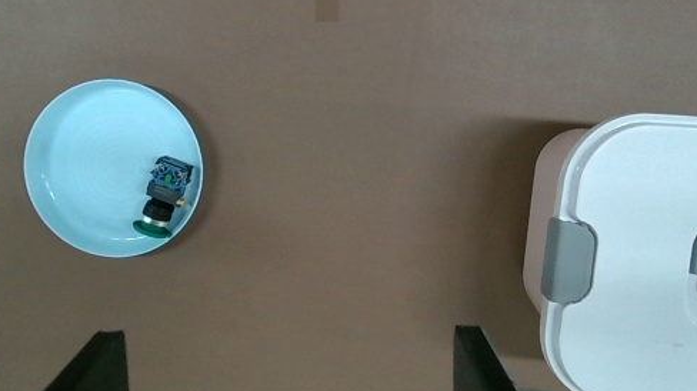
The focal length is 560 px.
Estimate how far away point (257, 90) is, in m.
0.575
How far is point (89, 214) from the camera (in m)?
0.586
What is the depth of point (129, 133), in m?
0.579
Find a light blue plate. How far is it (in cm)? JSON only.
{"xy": [97, 140], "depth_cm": 57.9}
